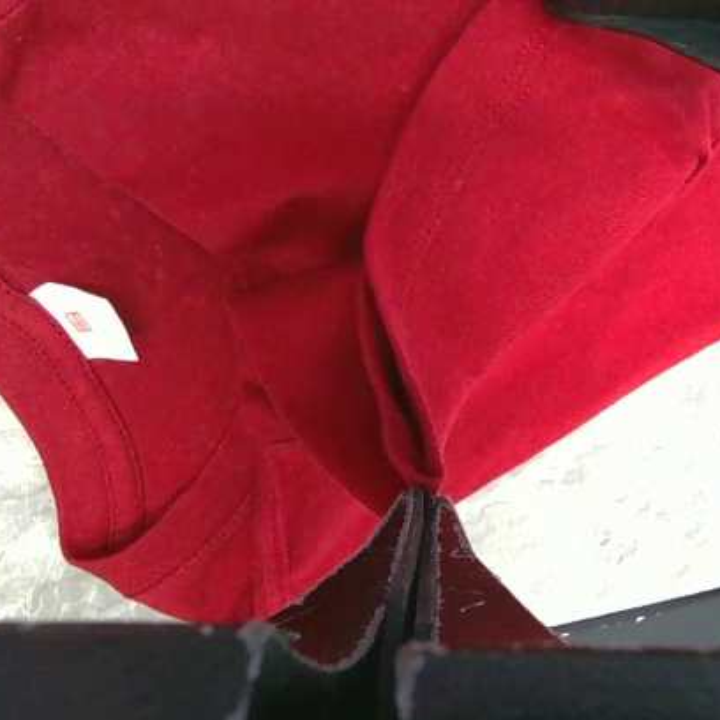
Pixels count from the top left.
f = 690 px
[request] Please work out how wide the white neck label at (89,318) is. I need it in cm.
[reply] 1.6 centimetres
